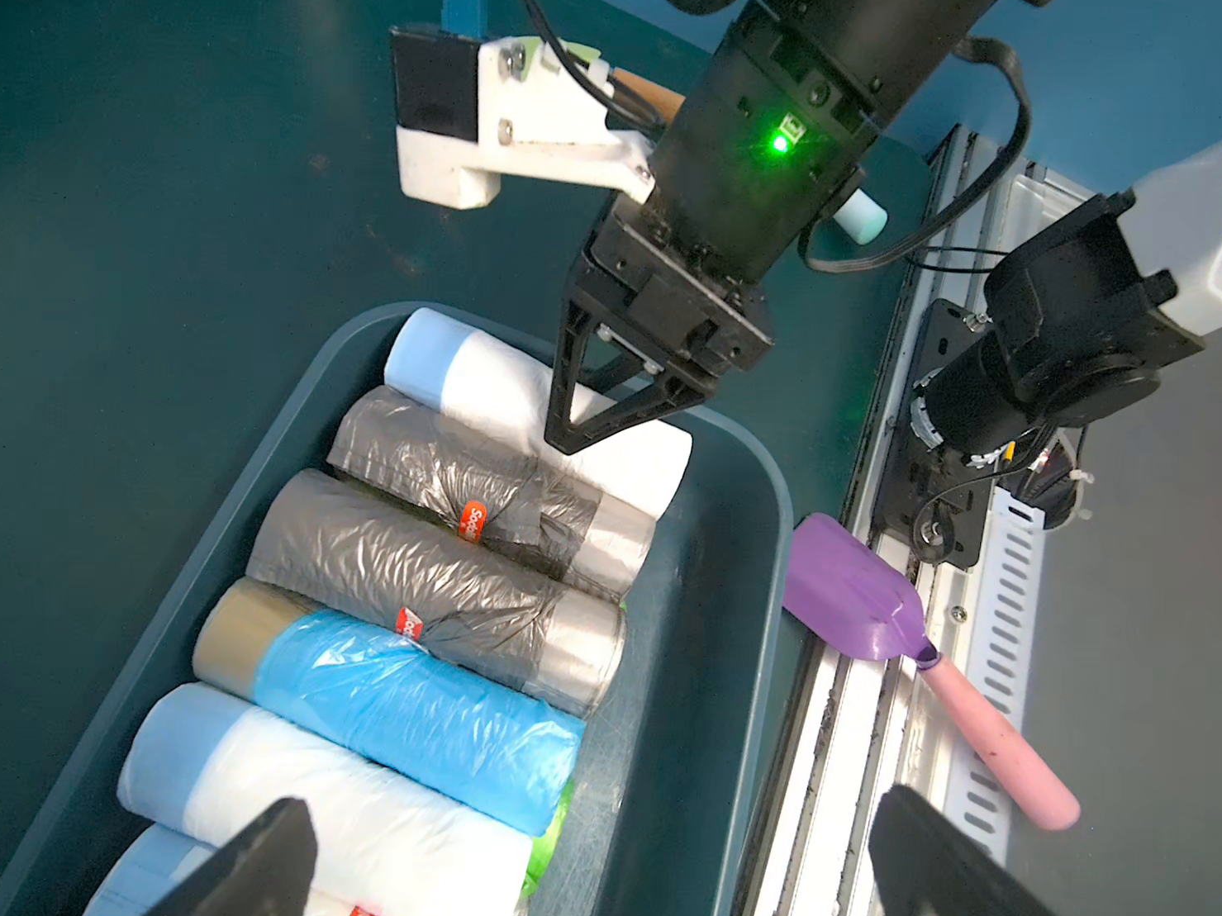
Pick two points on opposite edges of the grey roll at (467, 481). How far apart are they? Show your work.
Actual size ≈ 14.7 cm
Opposite edges: (342, 420), (641, 566)
Size in the image = sqrt((641 - 342)^2 + (566 - 420)^2) = 333 px
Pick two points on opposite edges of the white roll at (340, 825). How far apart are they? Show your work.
Actual size ≈ 14.7 cm
Opposite edges: (137, 734), (514, 904)
Size in the image = sqrt((514 - 137)^2 + (904 - 734)^2) = 414 px
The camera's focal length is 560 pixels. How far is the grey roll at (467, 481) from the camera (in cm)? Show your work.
Distance = focal length * actual size / size in the image = 560 * 14.7 / 333 = 24.7 cm
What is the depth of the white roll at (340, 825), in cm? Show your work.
Distance = focal length * actual size / size in the image = 560 * 14.7 / 414 = 19.9 cm
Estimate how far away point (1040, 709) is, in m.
0.348
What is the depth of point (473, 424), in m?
0.266
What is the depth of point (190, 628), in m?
0.235
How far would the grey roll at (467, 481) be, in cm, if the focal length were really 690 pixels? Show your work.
Distance = focal length * actual size / size in the image = 690 * 14.7 / 333 = 30.5 cm
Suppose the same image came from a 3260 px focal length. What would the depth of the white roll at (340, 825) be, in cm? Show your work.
Distance = focal length * actual size / size in the image = 3260 * 14.7 / 414 = 115.8 cm
